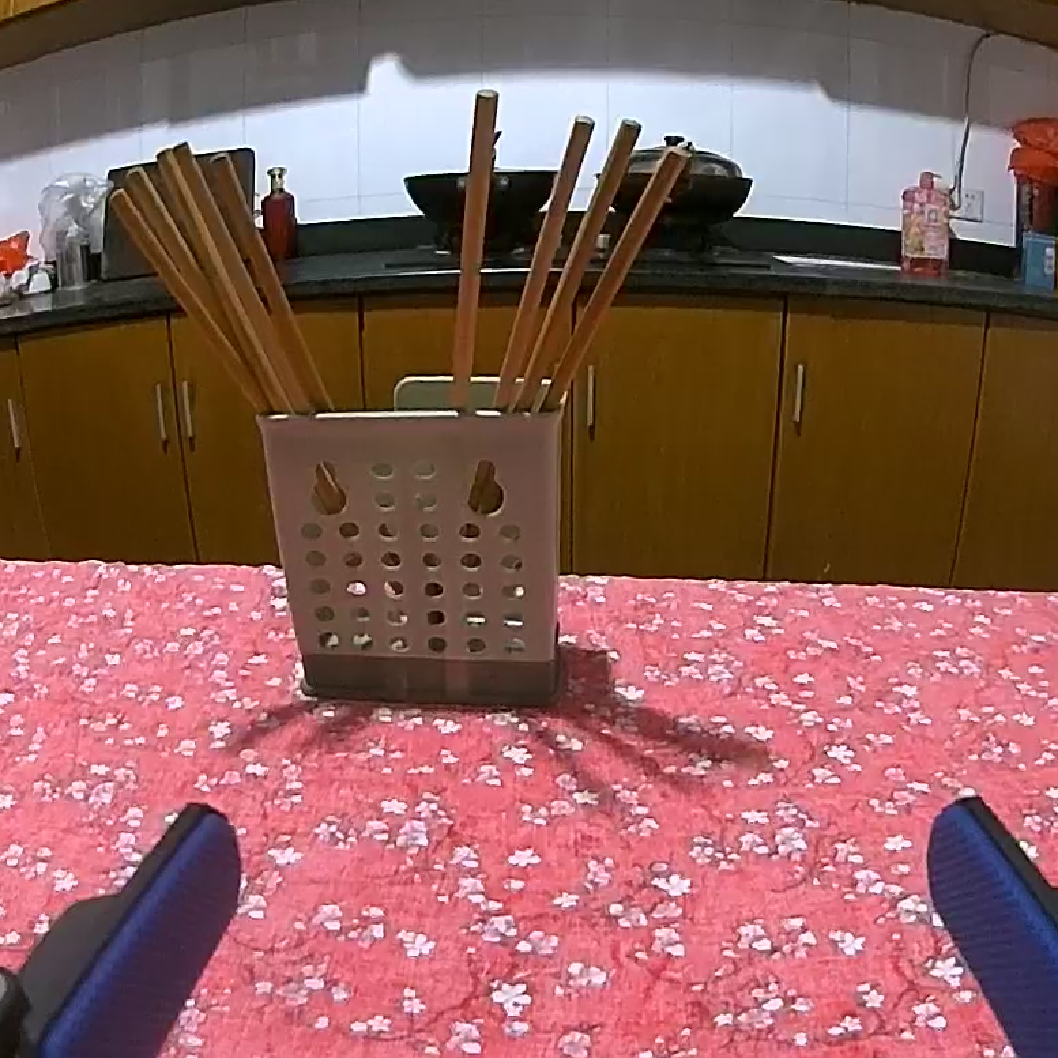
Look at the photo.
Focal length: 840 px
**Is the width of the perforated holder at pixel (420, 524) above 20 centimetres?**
no

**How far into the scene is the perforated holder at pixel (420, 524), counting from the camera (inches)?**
14.1

